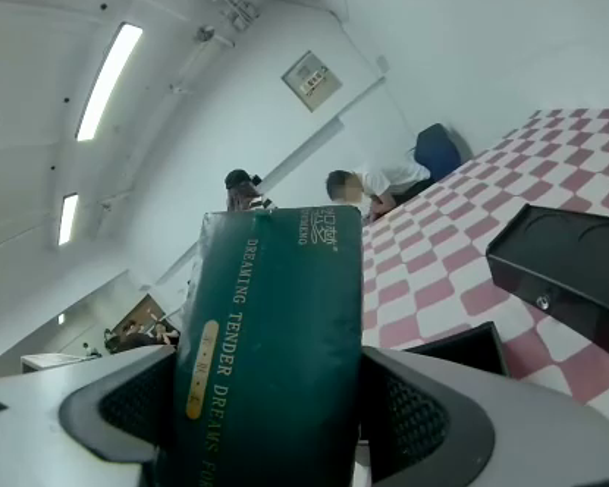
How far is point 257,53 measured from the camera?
2.065 meters

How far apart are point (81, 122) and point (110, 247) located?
356.9cm

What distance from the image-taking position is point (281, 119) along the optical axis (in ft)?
7.832

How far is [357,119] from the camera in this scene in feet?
7.379

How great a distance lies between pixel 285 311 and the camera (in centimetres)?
8.7

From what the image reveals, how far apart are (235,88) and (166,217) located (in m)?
2.341

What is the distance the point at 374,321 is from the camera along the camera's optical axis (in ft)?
1.639

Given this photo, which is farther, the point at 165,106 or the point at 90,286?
the point at 90,286

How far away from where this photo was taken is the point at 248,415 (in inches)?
2.92

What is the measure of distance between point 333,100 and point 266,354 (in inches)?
105.89

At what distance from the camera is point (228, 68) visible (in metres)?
2.165

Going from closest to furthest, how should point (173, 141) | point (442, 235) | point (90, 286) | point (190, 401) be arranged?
point (190, 401) → point (442, 235) → point (173, 141) → point (90, 286)

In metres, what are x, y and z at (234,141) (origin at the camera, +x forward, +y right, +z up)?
(2.567, -0.869, 1.313)

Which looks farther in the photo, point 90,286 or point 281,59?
point 90,286

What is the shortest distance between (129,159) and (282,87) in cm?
253.4

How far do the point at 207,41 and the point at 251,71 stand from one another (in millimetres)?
661

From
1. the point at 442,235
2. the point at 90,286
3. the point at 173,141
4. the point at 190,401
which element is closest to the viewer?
the point at 190,401

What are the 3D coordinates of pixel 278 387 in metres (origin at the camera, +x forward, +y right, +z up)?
(0.079, -0.009, -0.057)

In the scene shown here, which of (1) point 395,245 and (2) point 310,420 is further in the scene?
(1) point 395,245

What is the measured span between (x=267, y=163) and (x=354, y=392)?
2.813m

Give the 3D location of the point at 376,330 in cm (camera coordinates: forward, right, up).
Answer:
(47.3, 16.2, -19.1)

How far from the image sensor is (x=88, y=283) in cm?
303.8

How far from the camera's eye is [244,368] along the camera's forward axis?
7.8cm
